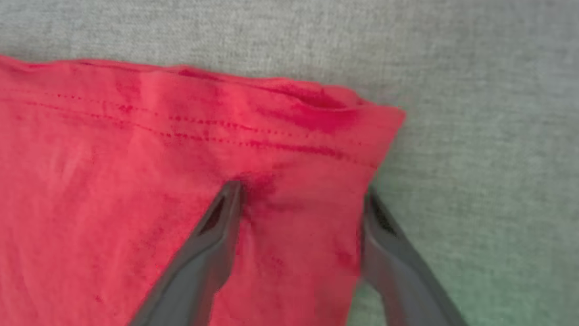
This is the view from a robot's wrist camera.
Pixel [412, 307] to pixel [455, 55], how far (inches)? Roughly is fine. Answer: ~3 inches
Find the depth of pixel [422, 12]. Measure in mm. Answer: ~99 millimetres
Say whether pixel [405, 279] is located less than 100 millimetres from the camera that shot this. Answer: yes
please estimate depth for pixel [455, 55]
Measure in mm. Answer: ~95 millimetres
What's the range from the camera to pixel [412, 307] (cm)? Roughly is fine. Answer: ~7 centimetres
